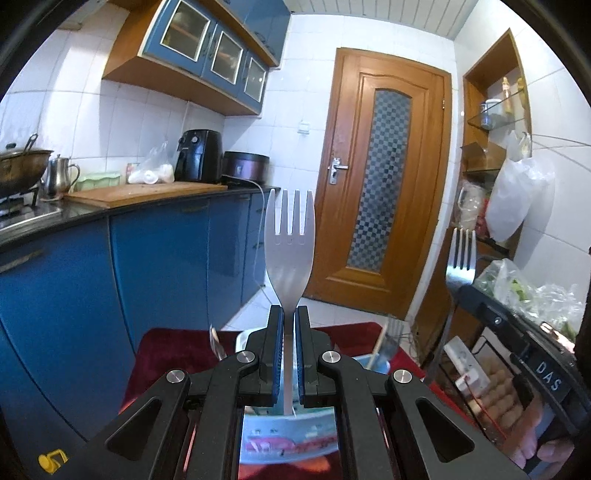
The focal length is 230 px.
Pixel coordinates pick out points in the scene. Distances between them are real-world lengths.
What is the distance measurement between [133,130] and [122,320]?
0.899 metres

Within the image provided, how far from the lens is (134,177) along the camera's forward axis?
2.531 ft

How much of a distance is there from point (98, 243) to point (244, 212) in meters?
0.829

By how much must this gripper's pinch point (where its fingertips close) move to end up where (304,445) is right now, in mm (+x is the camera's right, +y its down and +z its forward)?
(15, 188, 62)

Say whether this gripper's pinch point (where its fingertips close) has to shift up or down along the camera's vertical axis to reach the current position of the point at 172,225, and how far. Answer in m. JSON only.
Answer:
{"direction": "up", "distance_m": 0.125}

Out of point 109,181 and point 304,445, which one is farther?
point 109,181

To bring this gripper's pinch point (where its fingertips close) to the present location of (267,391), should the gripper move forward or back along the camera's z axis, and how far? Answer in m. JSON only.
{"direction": "back", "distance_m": 0.063}

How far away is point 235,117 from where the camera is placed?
149.6cm

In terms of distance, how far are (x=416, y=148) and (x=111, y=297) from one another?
1.732 metres

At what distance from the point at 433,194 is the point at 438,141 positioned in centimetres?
38.0

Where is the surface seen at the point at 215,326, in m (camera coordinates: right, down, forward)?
(-0.409, 0.396, 1.140)

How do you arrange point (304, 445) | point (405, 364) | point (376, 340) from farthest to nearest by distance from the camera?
1. point (376, 340)
2. point (405, 364)
3. point (304, 445)

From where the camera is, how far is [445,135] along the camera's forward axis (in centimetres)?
113.9

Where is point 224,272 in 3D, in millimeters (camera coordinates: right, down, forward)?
(-339, 100, 1132)

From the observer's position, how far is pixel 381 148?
1.301 meters

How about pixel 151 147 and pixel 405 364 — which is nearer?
pixel 405 364

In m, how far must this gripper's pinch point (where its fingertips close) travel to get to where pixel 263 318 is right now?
1.355

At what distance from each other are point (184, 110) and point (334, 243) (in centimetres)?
133.1

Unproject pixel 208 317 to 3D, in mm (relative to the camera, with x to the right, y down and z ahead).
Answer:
(-410, 324, 1058)

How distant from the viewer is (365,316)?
1.582m

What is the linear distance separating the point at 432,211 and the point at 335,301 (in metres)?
0.963

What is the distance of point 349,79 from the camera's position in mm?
1186

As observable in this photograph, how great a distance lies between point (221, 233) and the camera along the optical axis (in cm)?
102.2

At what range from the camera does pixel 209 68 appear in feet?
2.565

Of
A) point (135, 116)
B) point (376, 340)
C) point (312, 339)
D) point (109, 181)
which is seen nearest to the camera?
point (312, 339)

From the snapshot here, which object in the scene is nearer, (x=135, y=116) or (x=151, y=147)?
(x=135, y=116)

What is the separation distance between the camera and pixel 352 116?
1.273 meters
